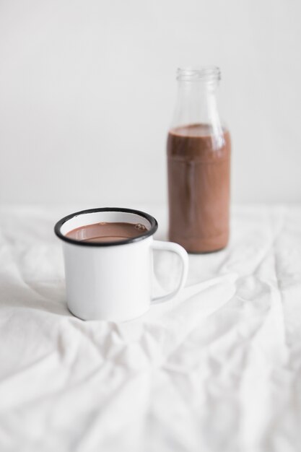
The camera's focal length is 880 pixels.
Question: Please compare the bottle neck at pixel [198, 99] and the black rim of mug at pixel [106, 243] and say which is nearer to the camera.
Answer: the black rim of mug

Question: Quick one: depth of the bottle mouth rim at pixel [199, 74] (mm)?
Answer: 843mm

Question: Exceeds 23mm in width: the mug handle? Return a boolean.
Answer: true

Question: How far apart, point to point, are the black rim of mug at pixel [106, 243] and the bottle mouth rim at pixel [199, 74] (mm)?
Answer: 229mm

Question: How wide is the white enamel mug at pixel [112, 267] where the fingers would close on it (mm)?
Answer: 100mm

